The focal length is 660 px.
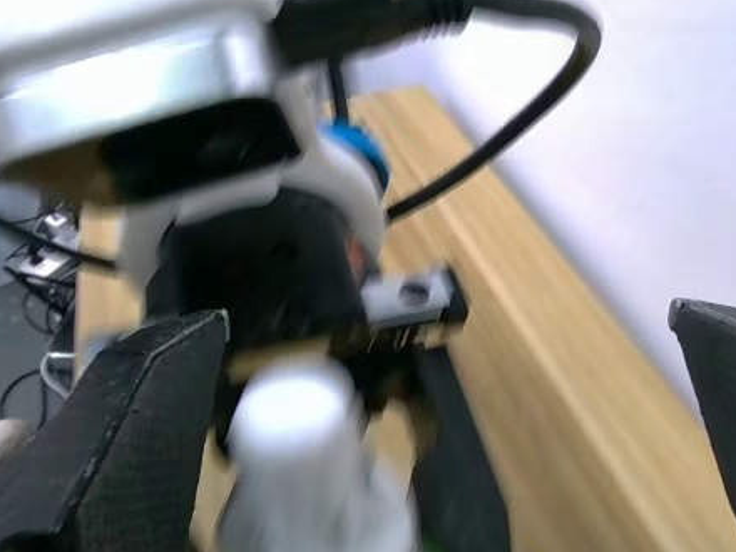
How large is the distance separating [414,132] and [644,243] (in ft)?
0.74

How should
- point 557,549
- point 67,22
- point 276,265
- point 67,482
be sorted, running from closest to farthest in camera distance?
point 67,482
point 67,22
point 276,265
point 557,549

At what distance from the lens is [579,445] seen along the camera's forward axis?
0.33 meters

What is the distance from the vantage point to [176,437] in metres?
0.08

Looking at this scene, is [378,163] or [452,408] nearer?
[452,408]

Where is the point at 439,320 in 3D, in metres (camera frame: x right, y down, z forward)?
(0.016, 0.010, 0.149)

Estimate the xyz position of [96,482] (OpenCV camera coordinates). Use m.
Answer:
(-0.026, 0.019, 0.063)

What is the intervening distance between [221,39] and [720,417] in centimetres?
8.7

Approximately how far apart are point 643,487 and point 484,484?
224 mm

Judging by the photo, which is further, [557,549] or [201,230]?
[557,549]

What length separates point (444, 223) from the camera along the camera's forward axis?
46.9 centimetres

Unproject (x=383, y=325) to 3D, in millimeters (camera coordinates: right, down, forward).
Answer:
(4, 11, 145)

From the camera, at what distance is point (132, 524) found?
0.226ft

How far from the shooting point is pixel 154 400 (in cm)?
7.7

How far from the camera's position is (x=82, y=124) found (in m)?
0.09

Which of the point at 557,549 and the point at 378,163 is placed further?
the point at 557,549

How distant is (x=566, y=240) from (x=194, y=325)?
444mm

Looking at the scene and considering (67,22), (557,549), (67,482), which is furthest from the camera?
(557,549)

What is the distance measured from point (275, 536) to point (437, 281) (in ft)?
0.24

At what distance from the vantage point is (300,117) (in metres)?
0.11

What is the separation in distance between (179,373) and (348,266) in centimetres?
6.3

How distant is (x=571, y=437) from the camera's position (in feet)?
1.10

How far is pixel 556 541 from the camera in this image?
0.976ft
